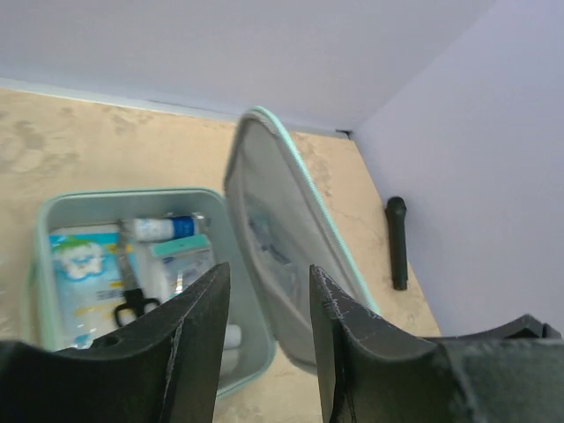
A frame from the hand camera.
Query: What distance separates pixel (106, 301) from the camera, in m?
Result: 0.388
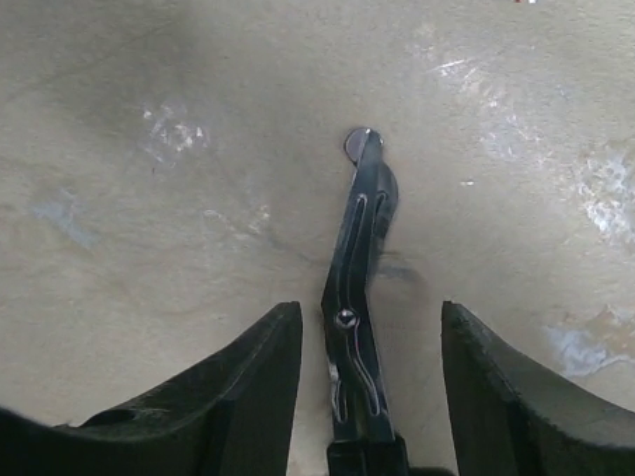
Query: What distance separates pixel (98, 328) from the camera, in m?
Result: 0.176
